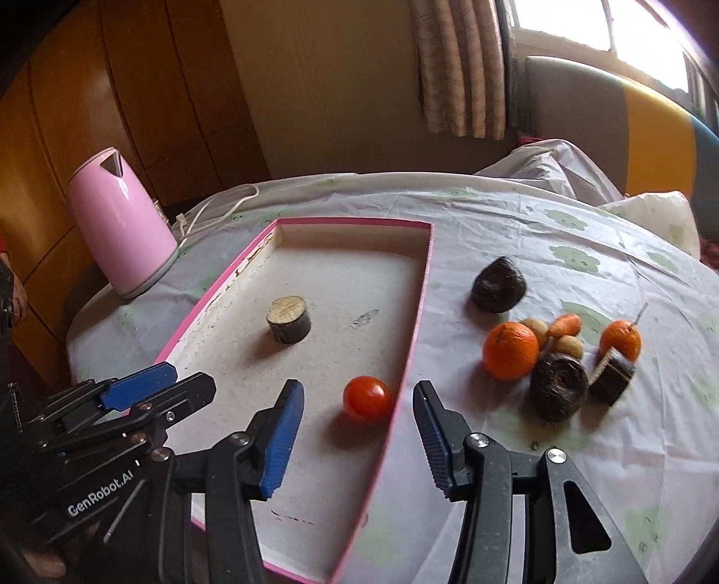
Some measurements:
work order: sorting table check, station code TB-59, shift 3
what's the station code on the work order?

the station code is TB-59.

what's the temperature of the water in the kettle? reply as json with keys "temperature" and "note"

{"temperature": null, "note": "can't tell from a photo"}

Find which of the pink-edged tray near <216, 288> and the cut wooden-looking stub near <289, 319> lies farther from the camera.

the pink-edged tray

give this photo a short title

robot grippers at a produce-strewn table

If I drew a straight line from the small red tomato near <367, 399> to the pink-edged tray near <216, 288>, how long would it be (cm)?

18.6cm

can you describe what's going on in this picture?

black robot grippers with blue pads reach over a table covered in a pale patterned cloth. a white tray with a pink rim holds a couple of items, and a loose group of orange, brown and dark produce-like things sits to its right. a pink kettle stands on the left, with a curtain and a bright window in the background.

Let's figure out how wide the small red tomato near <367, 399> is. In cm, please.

3.0cm

